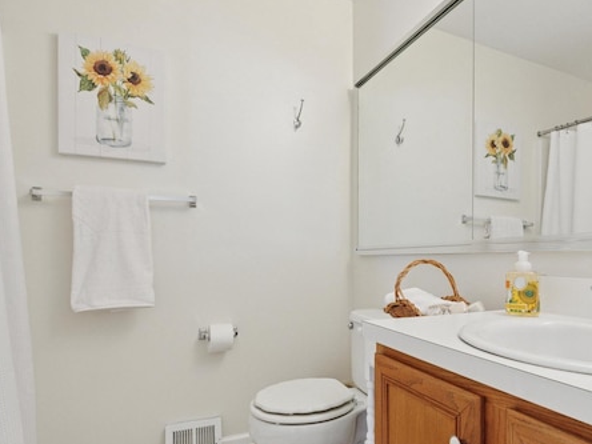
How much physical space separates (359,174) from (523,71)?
1.06 meters

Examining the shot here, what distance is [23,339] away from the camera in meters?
1.57

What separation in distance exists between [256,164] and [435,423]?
159cm

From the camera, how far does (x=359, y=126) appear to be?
221 cm

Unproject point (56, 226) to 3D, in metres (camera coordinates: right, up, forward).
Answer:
(-0.99, -0.02, 1.83)

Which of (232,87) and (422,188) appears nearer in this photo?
(422,188)

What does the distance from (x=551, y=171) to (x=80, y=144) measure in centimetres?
182

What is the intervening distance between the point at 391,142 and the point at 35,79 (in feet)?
5.08

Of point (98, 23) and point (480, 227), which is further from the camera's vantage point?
point (98, 23)

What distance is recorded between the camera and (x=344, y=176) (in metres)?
2.26

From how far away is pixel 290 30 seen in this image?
219 centimetres

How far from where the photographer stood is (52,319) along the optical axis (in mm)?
1794

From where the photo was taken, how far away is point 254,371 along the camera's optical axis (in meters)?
2.03

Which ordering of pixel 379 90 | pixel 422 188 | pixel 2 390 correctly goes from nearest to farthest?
pixel 2 390
pixel 422 188
pixel 379 90

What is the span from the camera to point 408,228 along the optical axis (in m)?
1.75

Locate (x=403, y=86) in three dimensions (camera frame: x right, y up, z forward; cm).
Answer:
(51, 64, 185)

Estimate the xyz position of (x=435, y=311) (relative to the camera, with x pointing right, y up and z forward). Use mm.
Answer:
(444, -283, 1212)

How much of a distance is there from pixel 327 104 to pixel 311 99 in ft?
0.32

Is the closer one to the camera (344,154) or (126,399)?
(126,399)

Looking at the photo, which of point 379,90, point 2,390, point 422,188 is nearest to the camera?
point 2,390

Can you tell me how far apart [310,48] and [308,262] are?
3.81 ft

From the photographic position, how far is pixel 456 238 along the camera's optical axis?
57.2 inches

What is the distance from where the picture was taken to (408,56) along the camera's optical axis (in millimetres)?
1812
